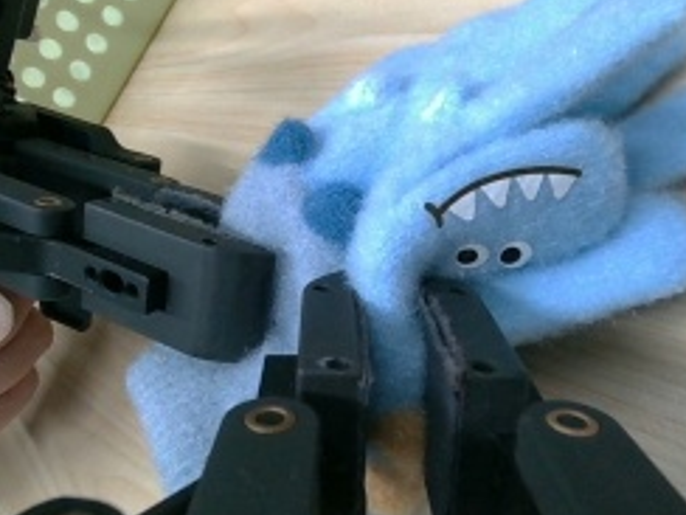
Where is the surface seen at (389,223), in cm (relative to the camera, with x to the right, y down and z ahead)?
(0.7, -0.5, 9.2)

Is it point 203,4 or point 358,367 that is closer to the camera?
point 358,367

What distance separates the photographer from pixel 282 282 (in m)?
0.108

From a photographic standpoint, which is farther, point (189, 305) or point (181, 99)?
point (181, 99)

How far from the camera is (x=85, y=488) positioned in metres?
0.186

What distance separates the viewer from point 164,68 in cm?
28.1

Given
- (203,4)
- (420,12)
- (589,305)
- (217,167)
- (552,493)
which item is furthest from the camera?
(203,4)

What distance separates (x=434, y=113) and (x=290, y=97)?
4.61 inches

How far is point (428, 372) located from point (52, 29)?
0.848ft

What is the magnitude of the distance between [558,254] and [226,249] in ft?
0.174

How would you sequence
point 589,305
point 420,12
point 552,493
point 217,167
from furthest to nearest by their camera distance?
point 217,167
point 420,12
point 589,305
point 552,493

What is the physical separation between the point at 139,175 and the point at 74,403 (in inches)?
3.81

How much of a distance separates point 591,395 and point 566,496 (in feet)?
0.200

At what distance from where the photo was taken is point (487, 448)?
7.0 centimetres

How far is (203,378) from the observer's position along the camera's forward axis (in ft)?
0.359

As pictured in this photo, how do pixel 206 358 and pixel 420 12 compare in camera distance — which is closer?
pixel 206 358

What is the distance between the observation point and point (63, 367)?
0.226m

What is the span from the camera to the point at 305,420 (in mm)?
63

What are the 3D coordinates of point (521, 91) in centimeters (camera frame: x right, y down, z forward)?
(2.6, -2.5, 9.2)

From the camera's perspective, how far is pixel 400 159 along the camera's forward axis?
99mm

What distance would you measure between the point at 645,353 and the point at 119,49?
27.1 cm

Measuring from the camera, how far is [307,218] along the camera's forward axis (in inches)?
4.23

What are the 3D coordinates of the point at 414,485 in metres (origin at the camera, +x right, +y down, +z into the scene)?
(0.010, 0.033, 0.086)
